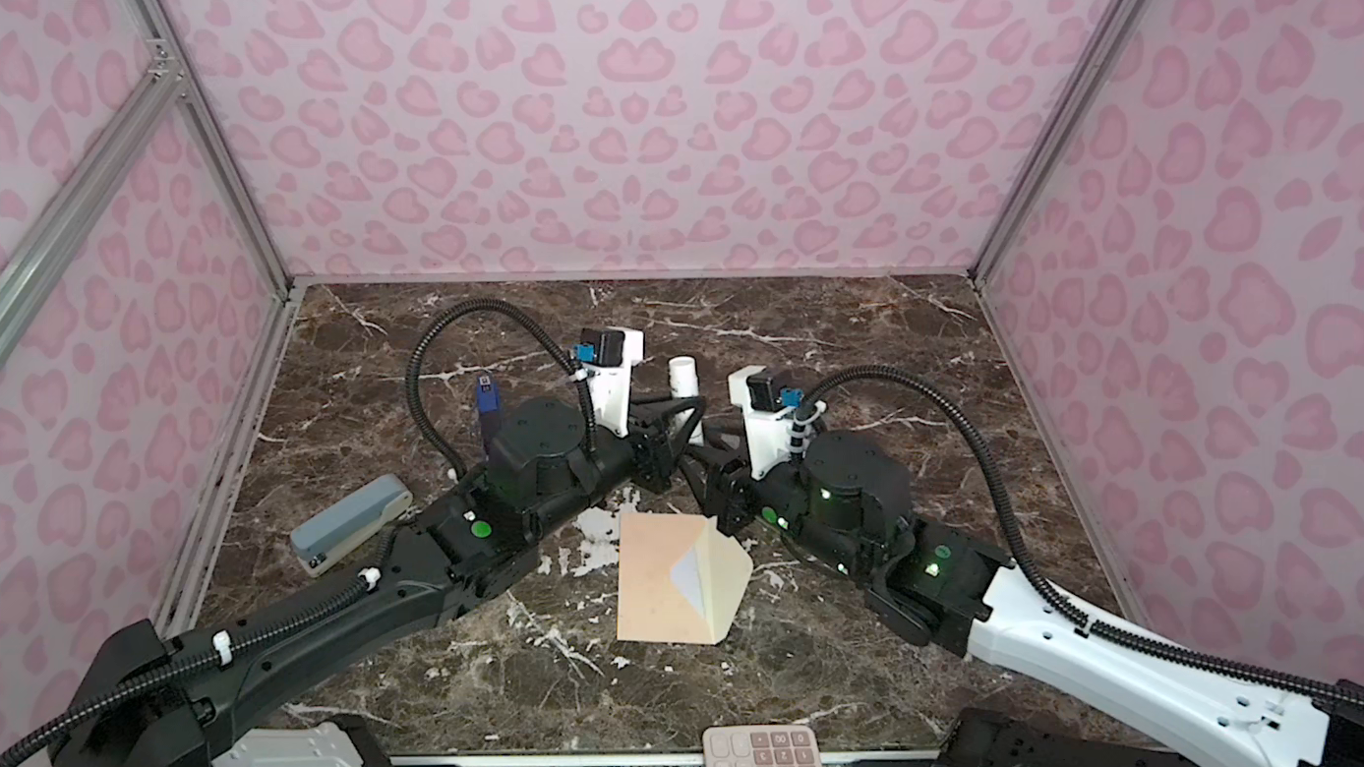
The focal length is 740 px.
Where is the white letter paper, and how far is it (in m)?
(683, 572), 0.902 m
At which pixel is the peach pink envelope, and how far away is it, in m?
(680, 582), 0.902 m
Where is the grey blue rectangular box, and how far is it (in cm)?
(319, 542), 87.7 cm
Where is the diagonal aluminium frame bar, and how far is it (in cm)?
(23, 290), 68.1 cm
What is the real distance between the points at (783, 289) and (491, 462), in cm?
78.8
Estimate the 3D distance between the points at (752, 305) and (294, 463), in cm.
73.1
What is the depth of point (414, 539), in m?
0.546
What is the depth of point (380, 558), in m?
0.523
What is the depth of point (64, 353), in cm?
79.4
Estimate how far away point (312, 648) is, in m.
0.464
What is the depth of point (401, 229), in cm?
119.7
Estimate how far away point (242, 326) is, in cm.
117.4
